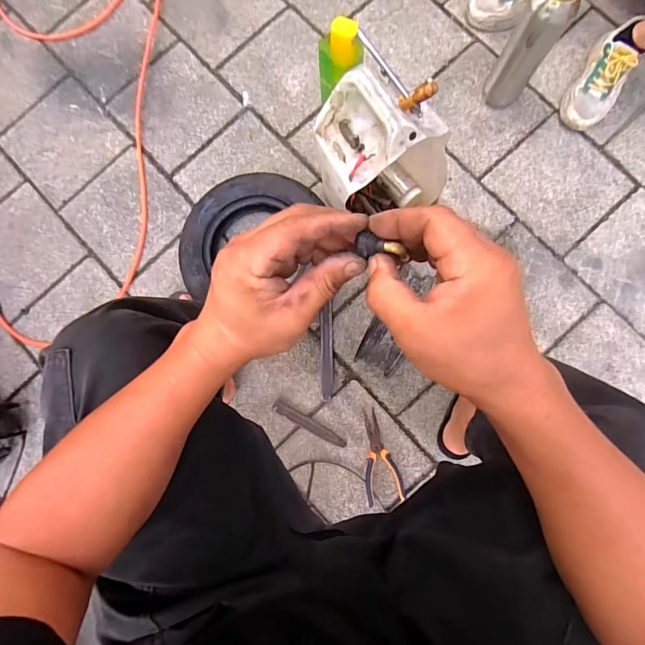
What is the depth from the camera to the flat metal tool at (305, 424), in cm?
84.3
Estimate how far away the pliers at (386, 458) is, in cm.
82.4
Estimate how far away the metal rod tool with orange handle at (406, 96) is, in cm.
57.2
